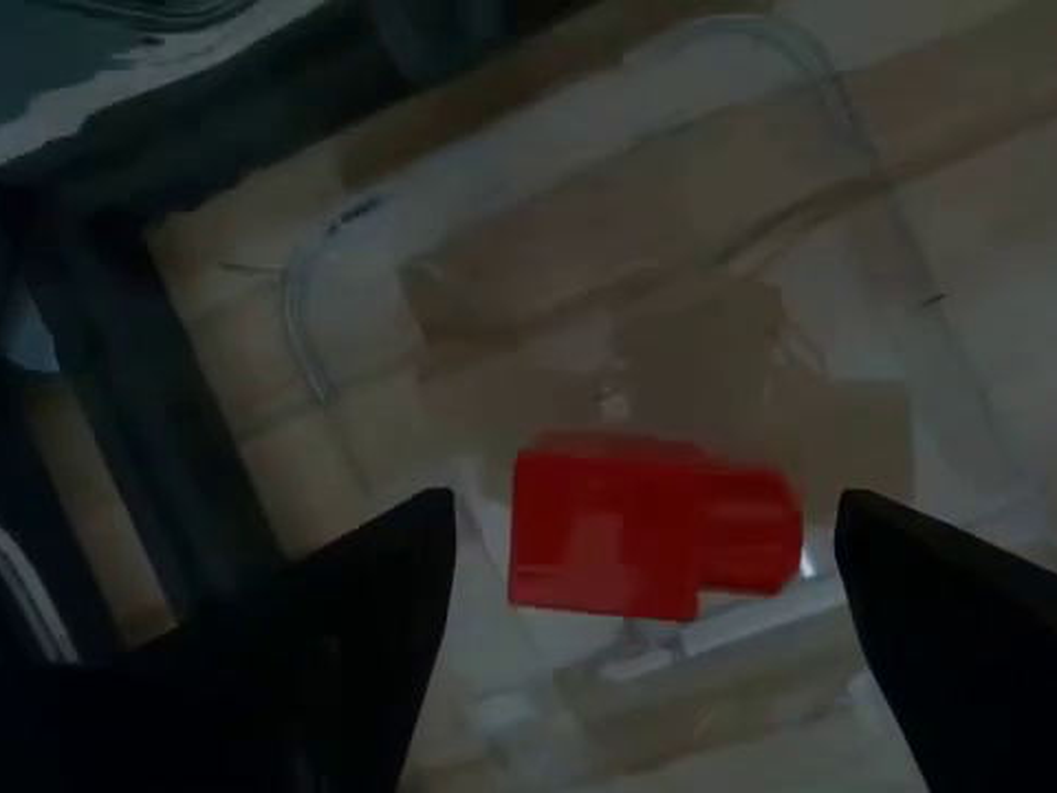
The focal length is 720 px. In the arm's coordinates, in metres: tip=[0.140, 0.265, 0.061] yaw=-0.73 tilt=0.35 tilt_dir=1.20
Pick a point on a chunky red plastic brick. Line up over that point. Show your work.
Chunky red plastic brick: pixel (652, 525)
Spot straight below the gripper: (666, 495)
Offset right in the image ≈ -0.002 m
Offset up in the image ≈ -0.006 m
Image right, in the arm's axes = (cos(yaw), sin(yaw)) = (cos(-0.73), sin(-0.73)) = (0.745, -0.667)
Image up, in the arm's axes = (-sin(yaw), cos(yaw)) = (0.667, 0.745)
Move = offset right · image right + offset up · image up = -0.002 · (0.745, -0.667) + (-0.006) · (0.667, 0.745) = (-0.005, -0.003) m
New position = tip + move = (0.140, 0.265) + (-0.005, -0.003) = (0.135, 0.262) m
Length of the move = √((-0.005)² + (-0.003)²) = 0.006 m
Lined up before moving (within 0.02 m)? 0.006 < 0.02, so yes
